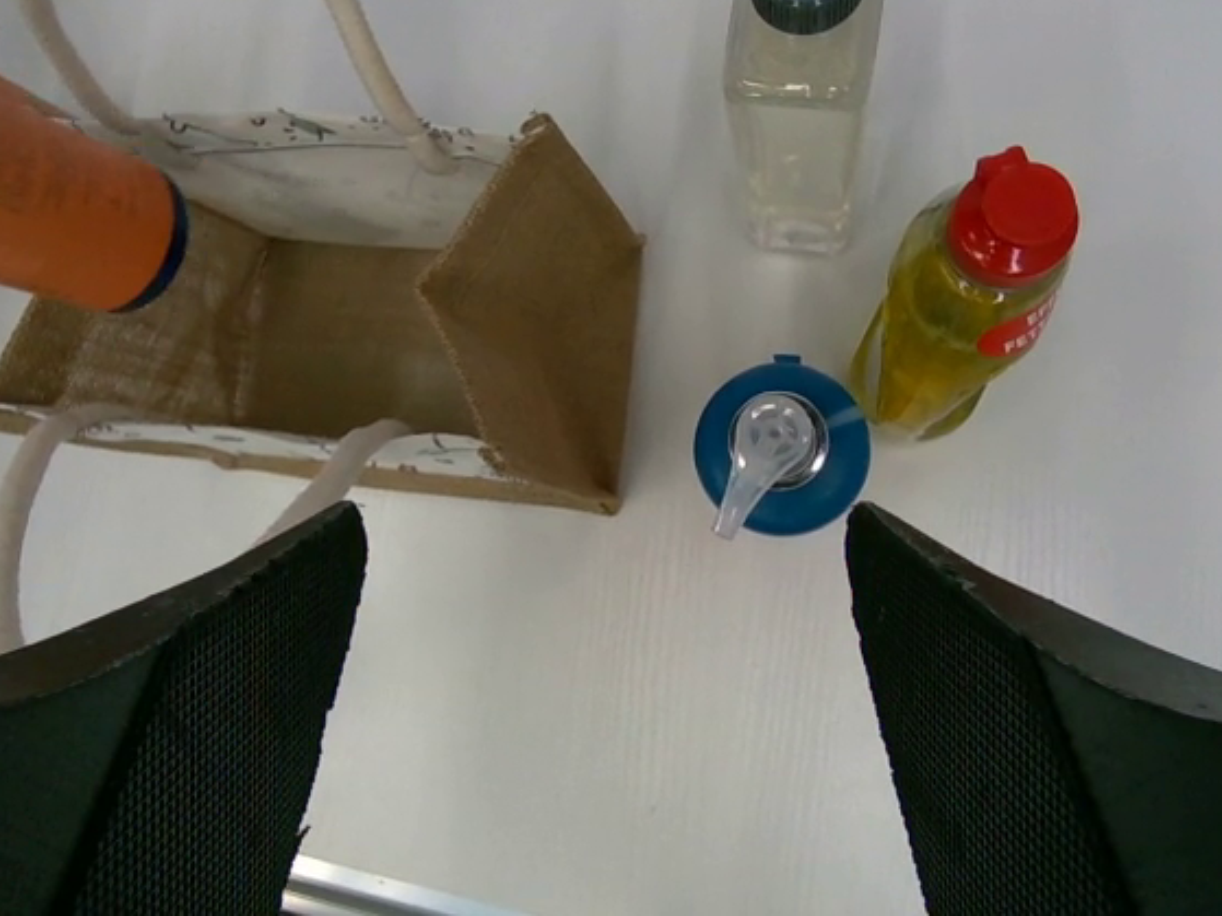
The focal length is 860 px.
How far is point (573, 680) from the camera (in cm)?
41.1
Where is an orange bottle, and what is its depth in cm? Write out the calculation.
Position in the image: (38, 206)
Edges: (19, 287), (61, 126)
Size in pixels = sqrt((61 - 19)^2 + (287 - 126)^2) = 166 px
True size ≈ 5.0 cm
Depth = focal length * true size / size in pixels = 860 * 5.0 / 166 = 25.9 cm
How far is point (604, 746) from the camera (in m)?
0.40
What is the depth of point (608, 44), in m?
0.46
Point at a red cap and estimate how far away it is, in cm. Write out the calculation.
Position in the image: (1013, 226)
Edges: (979, 280), (1047, 167)
Size in pixels = sqrt((1047 - 979)^2 + (280 - 167)^2) = 132 px
True size ≈ 3.1 cm
Depth = focal length * true size / size in pixels = 860 * 3.1 / 132 = 20.2 cm
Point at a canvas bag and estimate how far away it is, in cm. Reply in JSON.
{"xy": [357, 287], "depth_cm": 46.2}
